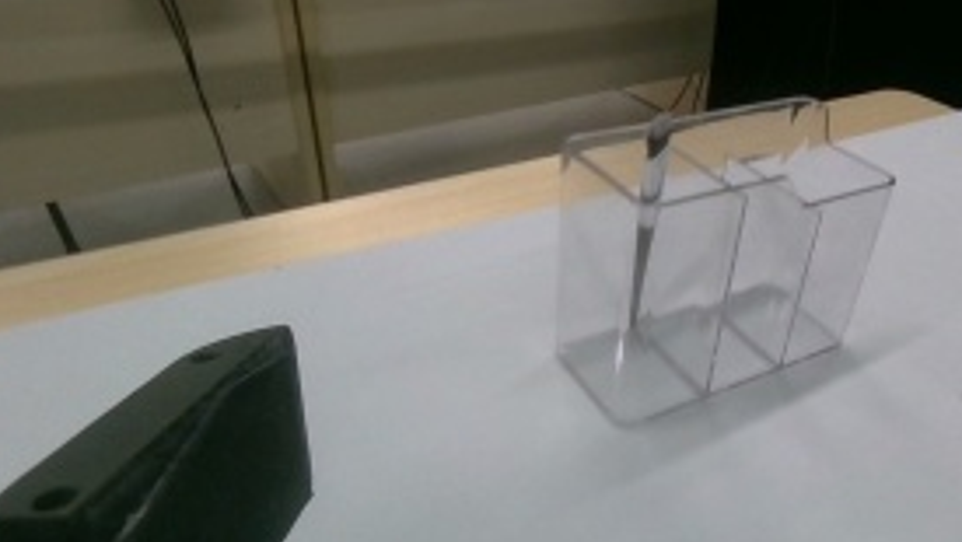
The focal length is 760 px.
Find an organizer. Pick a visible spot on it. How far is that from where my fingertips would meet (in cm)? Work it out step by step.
Where the fingertips would meet: at (649, 354), depth ≈ 11.4 cm
Organizer: at (722, 208), depth ≈ 26.1 cm
Forward = object depth − fingertip depth = 26.1 − 11.4 = 14.7 cm
Right of the fingertips ≈ 3.7 cm
Down from the fingertips ≈ -4.1 cm
Straight-line distance = √(forward² + right² + down²) = √(14.7² + 3.7² + (-4.1)²) = 15.7 cm
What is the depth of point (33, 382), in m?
0.305
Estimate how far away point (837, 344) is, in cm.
35.3
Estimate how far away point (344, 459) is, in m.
0.281
